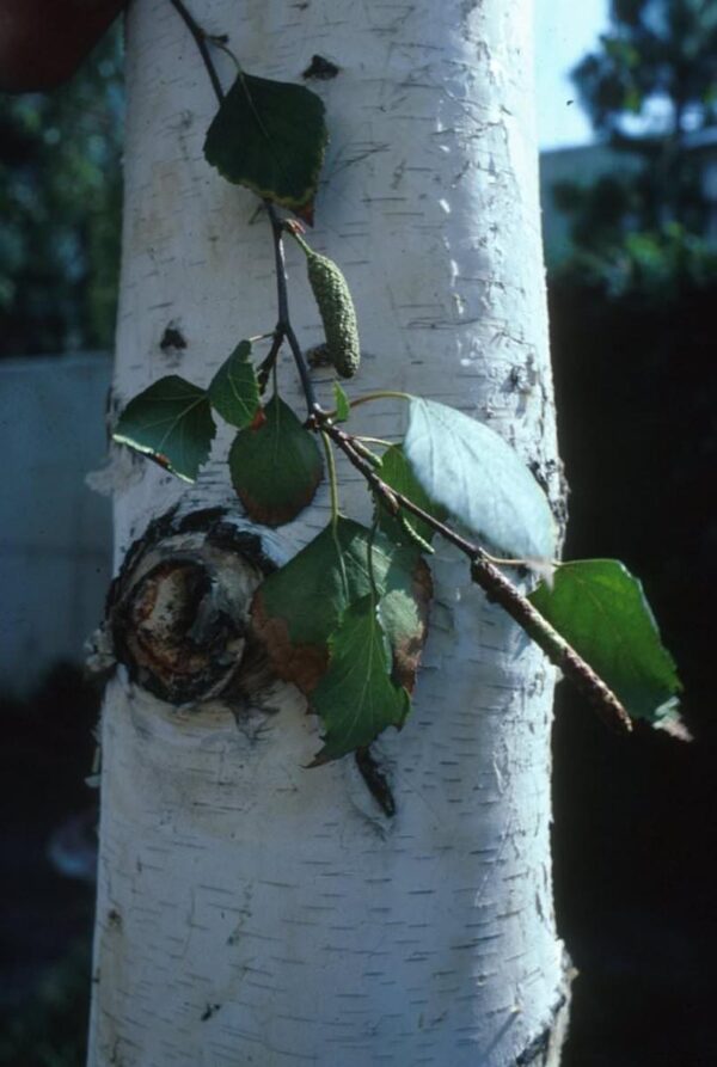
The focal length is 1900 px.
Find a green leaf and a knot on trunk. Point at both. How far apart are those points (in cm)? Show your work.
Green leaf: pixel (331, 593), depth ≈ 42.5 cm
Knot on trunk: pixel (185, 605), depth ≈ 46.5 cm
Difference across the image ≈ 3.6 cm
Depth difference = 46.5 - 42.5 = 4.0 cm
Distance = √(difference across the image² + depth difference²) = √(3.6² + 4.0²) = 5.4 cm
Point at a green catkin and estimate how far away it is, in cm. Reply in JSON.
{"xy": [334, 311], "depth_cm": 43.8}
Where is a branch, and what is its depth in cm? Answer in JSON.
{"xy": [496, 590], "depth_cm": 41.1}
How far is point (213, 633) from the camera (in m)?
0.460
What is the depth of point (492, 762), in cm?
47.4
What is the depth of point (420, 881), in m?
0.460
